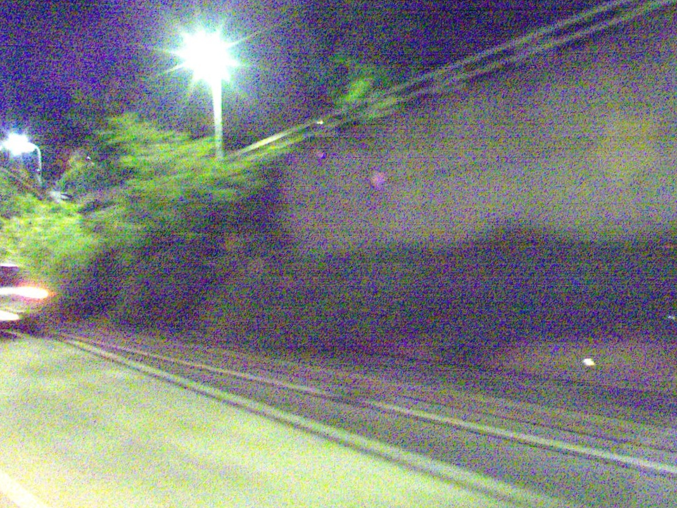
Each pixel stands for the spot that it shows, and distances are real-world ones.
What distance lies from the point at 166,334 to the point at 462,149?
6.54 m

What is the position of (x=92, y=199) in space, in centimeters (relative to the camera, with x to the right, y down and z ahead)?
(-2019, -446, 5640)

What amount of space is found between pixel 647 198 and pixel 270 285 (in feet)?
17.8

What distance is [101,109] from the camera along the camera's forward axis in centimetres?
5511

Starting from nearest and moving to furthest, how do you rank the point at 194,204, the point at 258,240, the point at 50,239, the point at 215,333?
the point at 215,333, the point at 258,240, the point at 194,204, the point at 50,239

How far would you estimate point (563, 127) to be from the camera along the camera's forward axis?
719cm

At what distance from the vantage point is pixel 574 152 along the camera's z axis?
713 cm

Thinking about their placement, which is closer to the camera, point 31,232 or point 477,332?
point 477,332

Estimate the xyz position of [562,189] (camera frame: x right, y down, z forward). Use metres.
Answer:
(2.69, -0.75, 7.29)

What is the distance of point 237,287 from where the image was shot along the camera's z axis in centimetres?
1071

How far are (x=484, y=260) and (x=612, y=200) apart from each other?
1599 mm

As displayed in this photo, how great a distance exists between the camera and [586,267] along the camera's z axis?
586 centimetres

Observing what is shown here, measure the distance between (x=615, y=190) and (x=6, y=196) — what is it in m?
25.0

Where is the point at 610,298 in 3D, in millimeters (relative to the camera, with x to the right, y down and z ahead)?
(2525, 406, 5593)

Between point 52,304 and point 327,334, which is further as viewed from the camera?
point 52,304

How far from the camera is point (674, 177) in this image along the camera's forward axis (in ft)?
20.4

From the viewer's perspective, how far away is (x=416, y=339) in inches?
304

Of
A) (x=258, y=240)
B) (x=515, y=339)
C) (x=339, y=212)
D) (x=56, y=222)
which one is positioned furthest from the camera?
(x=56, y=222)

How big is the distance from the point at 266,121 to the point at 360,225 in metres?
27.1

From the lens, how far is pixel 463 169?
27.9 feet

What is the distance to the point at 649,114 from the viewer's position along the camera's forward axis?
252 inches

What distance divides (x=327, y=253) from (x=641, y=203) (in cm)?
570

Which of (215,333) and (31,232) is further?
(31,232)
